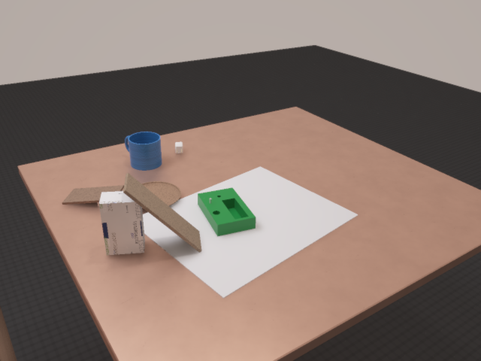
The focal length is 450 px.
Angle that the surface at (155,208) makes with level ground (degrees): 47 deg
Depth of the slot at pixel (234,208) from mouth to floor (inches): 1.1 inches
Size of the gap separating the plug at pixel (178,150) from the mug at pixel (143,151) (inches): 2.1 inches
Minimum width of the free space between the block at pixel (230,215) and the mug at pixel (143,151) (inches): 9.3 inches
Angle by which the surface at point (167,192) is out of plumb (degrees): 90 deg
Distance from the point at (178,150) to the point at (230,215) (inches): 16.8 inches
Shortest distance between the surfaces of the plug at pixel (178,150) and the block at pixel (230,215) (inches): 11.3 inches
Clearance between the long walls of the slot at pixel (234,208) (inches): 1.3 inches
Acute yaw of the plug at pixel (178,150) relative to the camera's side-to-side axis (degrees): 82 deg
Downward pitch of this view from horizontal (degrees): 29 deg
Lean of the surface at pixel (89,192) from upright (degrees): 81 deg
